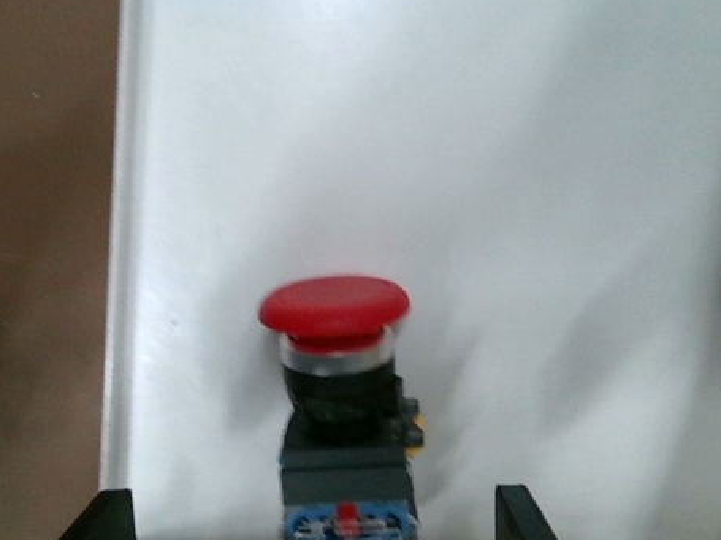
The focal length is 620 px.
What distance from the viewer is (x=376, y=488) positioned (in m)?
0.247

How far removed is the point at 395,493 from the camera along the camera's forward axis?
0.246 meters

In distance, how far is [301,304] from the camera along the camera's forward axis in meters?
0.248

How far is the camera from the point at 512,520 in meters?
0.131

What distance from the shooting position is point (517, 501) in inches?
5.39

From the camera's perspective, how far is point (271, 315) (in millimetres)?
250

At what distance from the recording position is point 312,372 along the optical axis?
0.249 meters

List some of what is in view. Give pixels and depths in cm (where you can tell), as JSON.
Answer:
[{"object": "drawer floor", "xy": [479, 130]}, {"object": "button", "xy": [339, 399], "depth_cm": 24.9}]

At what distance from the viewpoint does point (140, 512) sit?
28.8 centimetres
